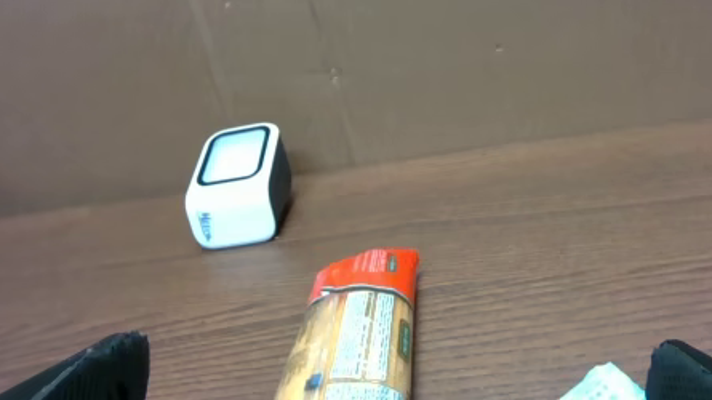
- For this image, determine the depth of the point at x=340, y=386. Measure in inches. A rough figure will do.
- Around 12 inches.
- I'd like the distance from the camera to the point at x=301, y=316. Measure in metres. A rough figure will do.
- It's 0.42 metres away.
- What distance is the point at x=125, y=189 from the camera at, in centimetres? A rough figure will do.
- Its depth is about 75 centimetres.
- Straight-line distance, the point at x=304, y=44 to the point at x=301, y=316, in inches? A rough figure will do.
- Best guess: 13 inches.
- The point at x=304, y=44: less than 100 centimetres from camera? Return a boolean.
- True
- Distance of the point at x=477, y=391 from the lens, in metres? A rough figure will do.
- 0.31 metres from the camera.
